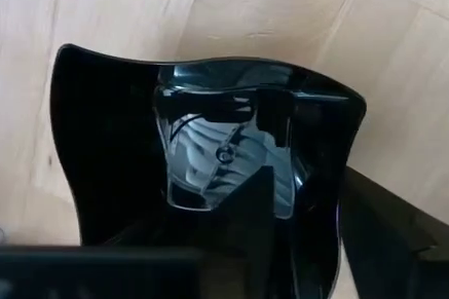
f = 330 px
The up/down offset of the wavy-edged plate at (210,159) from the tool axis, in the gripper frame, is 0.7 cm up.
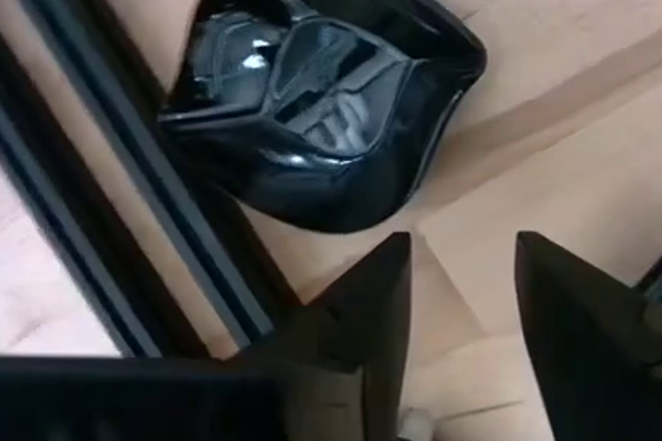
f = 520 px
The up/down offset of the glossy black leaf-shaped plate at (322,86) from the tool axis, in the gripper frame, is 2.5 cm up.
